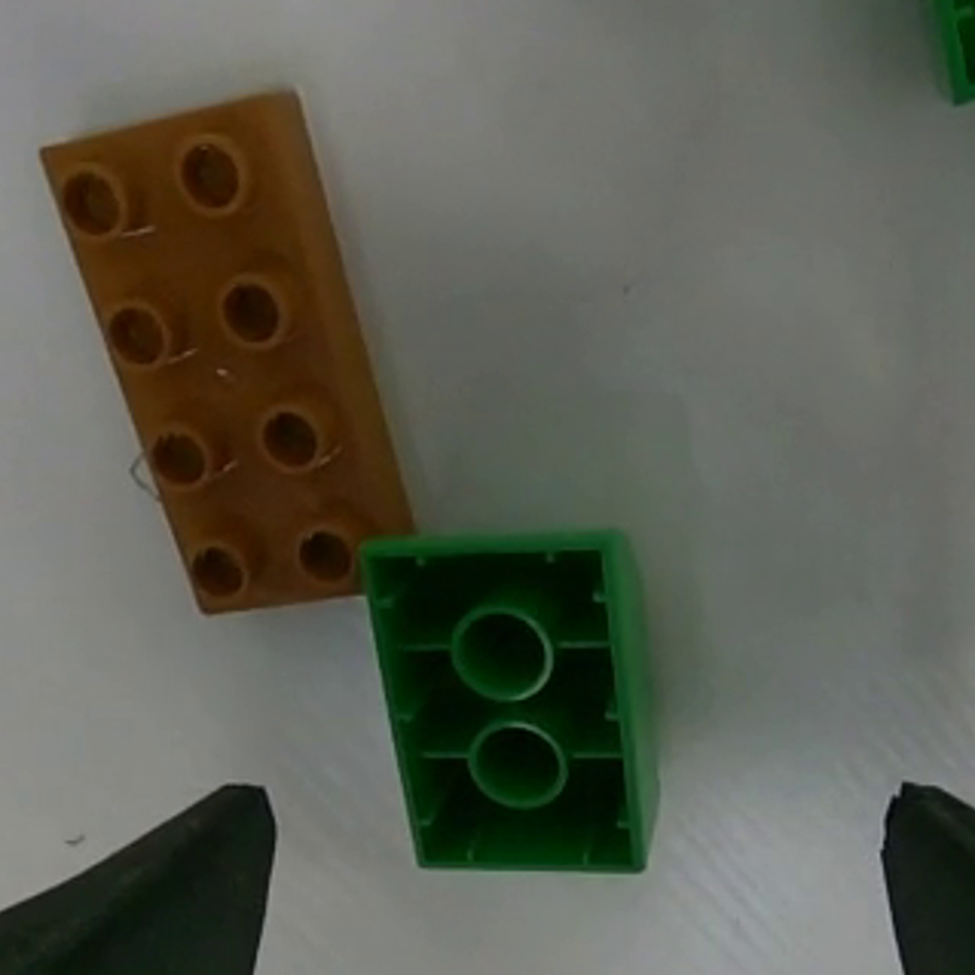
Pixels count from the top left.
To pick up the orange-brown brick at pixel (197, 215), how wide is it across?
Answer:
1.3 inches
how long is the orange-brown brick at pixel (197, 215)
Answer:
2.4 inches
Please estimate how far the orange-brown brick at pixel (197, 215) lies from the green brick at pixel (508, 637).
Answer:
2.5 inches
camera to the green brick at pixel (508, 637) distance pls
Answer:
6.1 inches
